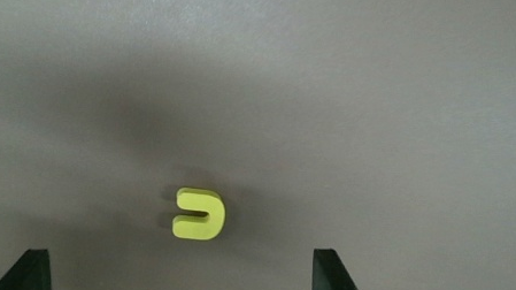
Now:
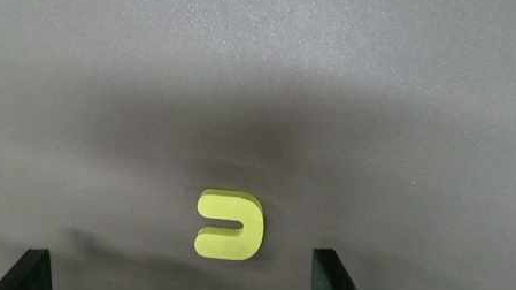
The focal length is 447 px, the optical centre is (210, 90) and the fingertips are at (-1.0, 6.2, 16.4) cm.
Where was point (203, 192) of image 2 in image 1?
[180, 190]
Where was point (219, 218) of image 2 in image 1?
[192, 210]
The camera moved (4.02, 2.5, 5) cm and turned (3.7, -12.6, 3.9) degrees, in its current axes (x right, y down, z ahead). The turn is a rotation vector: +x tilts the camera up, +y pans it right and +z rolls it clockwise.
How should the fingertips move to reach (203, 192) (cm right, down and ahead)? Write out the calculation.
Match in image 1: (180, 190)
Lens distortion: small
With the camera's turn undone = (180, 190) rotated by (-3.7, 12.6, -3.9) degrees = (287, 221)
Shift in x = 287 − 203 = 84 px
Pixels from centre = 287 − 210 = 77 px
Depth = (focal length × move right − pixels from centre × move ahead) / shift = (447 × 4.02 − 77 × 5) / 84 = (1796.94 − 385) / 84 = 1411.94 / 84 = 16.8 cm
Right of the camera = (x − centre x) × depth / focal length = (203 − 210) × 16.8 / 447 = -0.3 cm
Down from the camera = (y − centre y) × depth / focal length = (192 − 90) × 16.8 / 447 = 3.8 cm
From the fingertips = (right, down, depth) − fingertips = (-0.3, 3.8, 16.8) − (-1.0, 6.2, 16.4) = (0.7, -2.4, 0.4) cm
Between the fingers? no
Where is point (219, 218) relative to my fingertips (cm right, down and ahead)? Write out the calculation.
Match in image 1: (192, 210)
Lens distortion: small
With the camera's turn undone = (192, 210) rotated by (-3.7, 12.6, -3.9) degrees = (301, 242)
Shift in x = 301 − 219 = 82 px
Pixels from centre = 301 − 210 = 91 px
Depth = (focal length × move right − pixels from centre × move ahead) / shift = (447 × 4.02 − 91 × 5) / 82 = (1796.94 − 455) / 82 = 1341.94 / 82 = 16.4 cm
Right of the camera = (x − centre x) × depth / focal length = (219 − 210) × 16.4 / 447 = 0.3 cm
Down from the camera = (y − centre y) × depth / focal length = (218 − 90) × 16.4 / 447 = 4.7 cm
From the fingertips = (right, down, depth) − fingertips = (0.3, 4.7, 16.4) − (-1.0, 6.2, 16.4) = (1.3, -1.5, 0.0) cm
Between the fingers? maybe
